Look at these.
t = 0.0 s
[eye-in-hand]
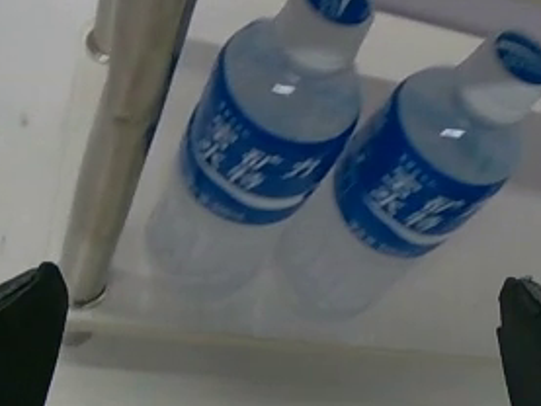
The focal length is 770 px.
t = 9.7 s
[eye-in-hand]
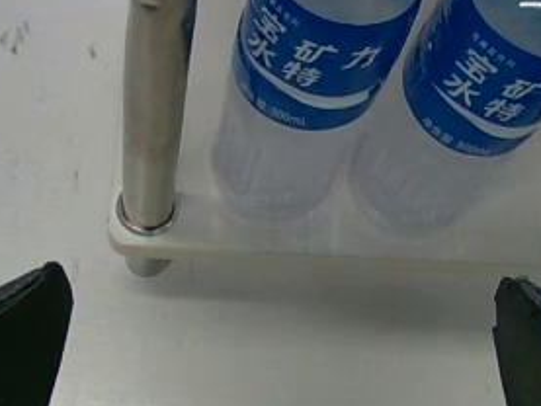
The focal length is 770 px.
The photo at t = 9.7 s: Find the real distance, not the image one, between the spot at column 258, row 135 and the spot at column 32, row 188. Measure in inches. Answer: 7.2
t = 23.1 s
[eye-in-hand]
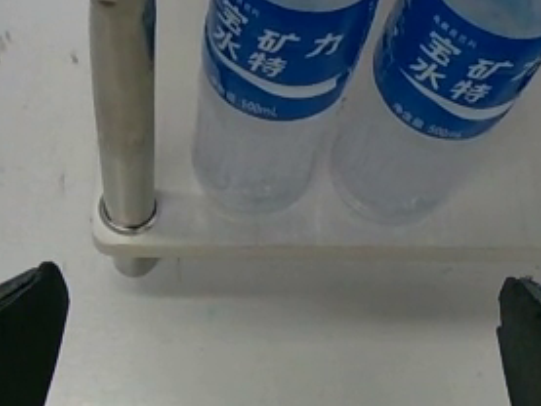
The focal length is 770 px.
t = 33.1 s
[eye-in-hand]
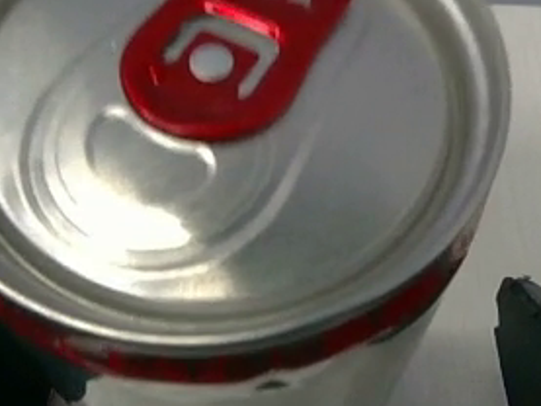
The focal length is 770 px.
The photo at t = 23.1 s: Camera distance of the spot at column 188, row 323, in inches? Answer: 17.1
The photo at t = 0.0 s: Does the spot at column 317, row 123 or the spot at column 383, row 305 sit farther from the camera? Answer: spot at column 383, row 305
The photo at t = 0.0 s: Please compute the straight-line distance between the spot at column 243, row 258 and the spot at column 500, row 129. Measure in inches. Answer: 5.7
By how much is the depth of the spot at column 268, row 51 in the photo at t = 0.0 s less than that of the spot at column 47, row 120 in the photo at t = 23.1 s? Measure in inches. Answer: 7.8
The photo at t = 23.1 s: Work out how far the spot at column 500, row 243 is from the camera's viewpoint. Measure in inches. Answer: 16.1
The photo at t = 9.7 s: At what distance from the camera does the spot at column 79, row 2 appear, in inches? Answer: 20.1
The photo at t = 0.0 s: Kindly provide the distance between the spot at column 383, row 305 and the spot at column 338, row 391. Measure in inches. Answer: 2.9
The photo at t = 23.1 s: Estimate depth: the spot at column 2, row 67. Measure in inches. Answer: 19.3
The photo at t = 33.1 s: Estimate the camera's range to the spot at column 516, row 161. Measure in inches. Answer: 8.6
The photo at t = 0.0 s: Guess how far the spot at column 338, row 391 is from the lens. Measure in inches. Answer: 19.2
